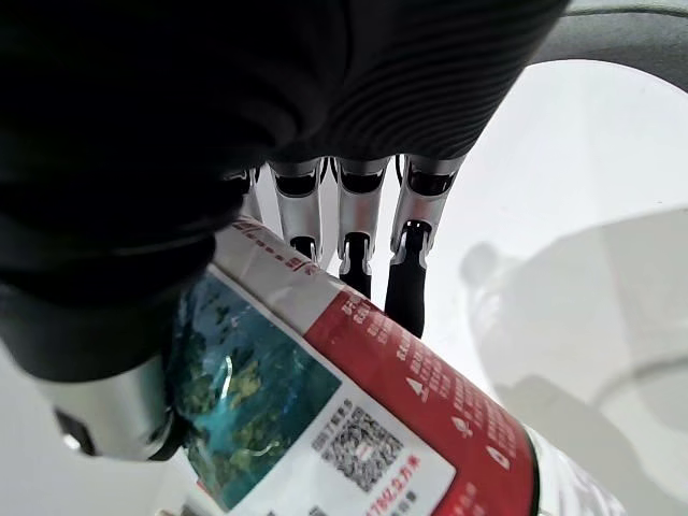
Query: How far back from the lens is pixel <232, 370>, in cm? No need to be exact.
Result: 7
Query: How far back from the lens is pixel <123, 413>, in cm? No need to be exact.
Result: 7
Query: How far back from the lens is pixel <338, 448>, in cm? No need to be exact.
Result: 6
